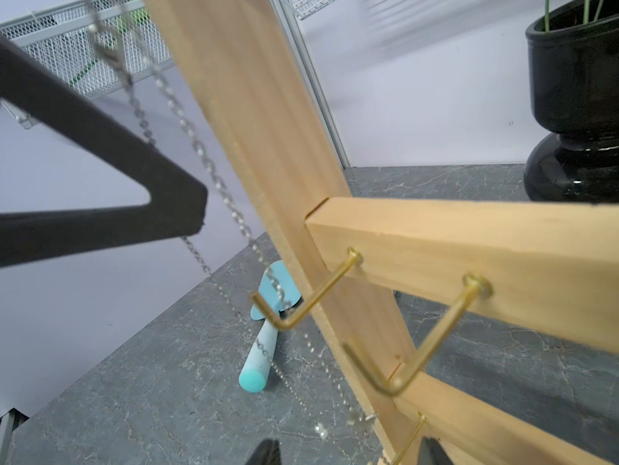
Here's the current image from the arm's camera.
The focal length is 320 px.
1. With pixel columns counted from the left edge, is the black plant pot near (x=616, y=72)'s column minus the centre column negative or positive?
positive
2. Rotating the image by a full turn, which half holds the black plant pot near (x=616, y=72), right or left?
right
